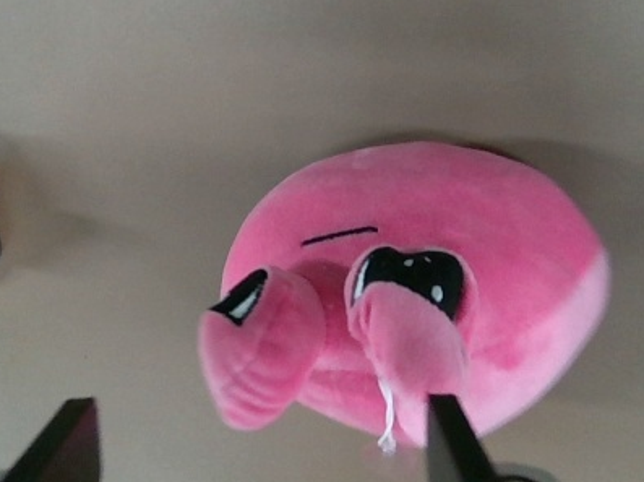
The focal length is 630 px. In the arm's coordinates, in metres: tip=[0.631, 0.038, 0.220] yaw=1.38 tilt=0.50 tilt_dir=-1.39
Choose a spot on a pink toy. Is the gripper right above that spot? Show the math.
Pink toy: pixel (403, 271)
Going straight down, the gripper lands at: (355, 307)
Gap right in the image ≈ 0.012 m
Gap up in the image ≈ 0.011 m
Image right, in the arm's axes = (cos(yaw), sin(yaw)) = (cos(1.38), sin(1.38)) = (0.190, 0.982)
Image up, in the arm's axes = (-sin(yaw), cos(yaw)) = (-0.982, 0.190)
Move = gap right * image right + gap up * image up = 0.012 * (0.190, 0.982) + 0.011 * (-0.982, 0.190) = (-0.009, 0.014) m
Goal = tip + move = (0.631, 0.038) + (-0.009, 0.014) = (0.622, 0.052) m
Distance to move = sqrt((-0.009)^2 + 0.014^2) = 0.017 m
Lined up (within 0.02 m)? 0.017 < 0.02, so yes
